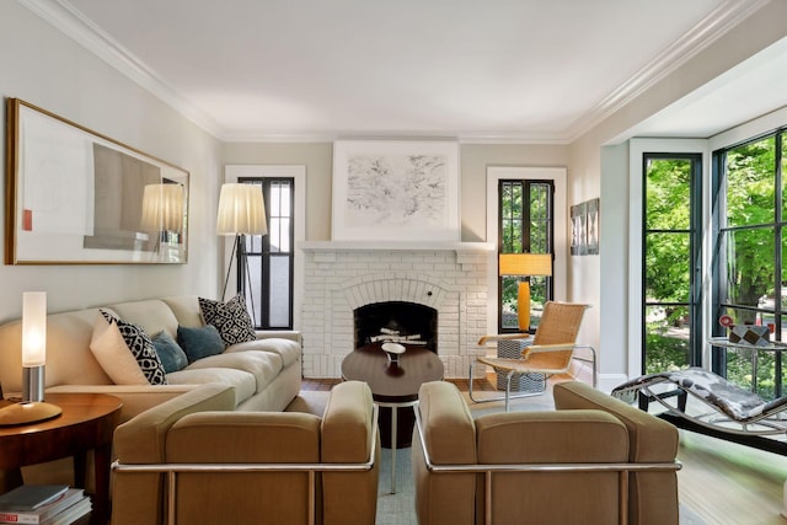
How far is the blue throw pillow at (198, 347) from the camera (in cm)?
371.9
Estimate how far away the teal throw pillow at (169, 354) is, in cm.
322.3
